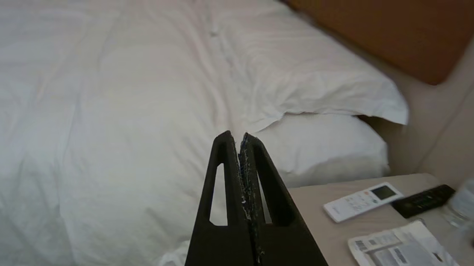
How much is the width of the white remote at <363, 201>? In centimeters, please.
Just about 4.9 centimeters.

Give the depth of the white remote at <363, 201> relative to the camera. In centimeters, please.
61.5 centimeters, roughly.

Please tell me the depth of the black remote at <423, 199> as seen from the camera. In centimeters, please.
Close to 62.6 centimeters.

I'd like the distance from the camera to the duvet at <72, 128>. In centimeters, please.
Close to 61.2 centimeters.

